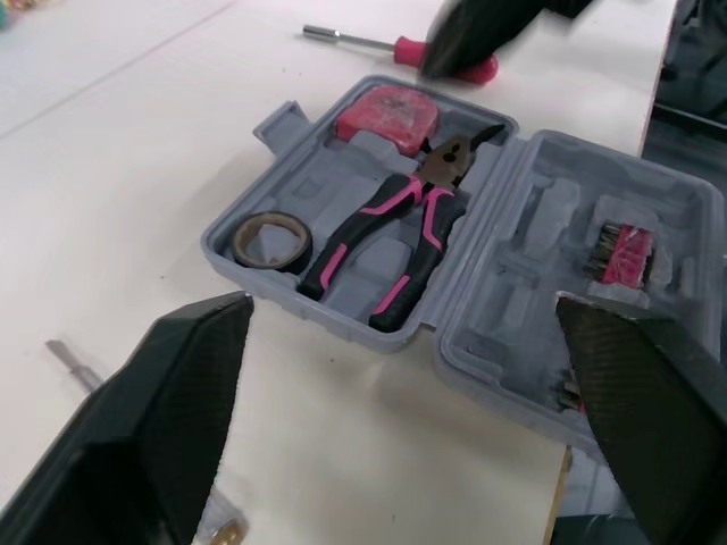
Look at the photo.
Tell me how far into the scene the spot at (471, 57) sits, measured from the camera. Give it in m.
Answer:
0.197
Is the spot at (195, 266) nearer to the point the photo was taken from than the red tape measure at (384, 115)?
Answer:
yes
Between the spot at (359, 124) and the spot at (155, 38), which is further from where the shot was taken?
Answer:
spot at (155, 38)
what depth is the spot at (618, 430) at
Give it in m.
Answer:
0.077
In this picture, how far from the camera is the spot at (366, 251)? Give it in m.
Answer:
0.250
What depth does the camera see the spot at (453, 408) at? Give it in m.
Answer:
0.204
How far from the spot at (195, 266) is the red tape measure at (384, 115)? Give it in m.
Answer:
0.161
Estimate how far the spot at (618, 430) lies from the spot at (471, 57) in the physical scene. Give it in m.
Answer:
0.171
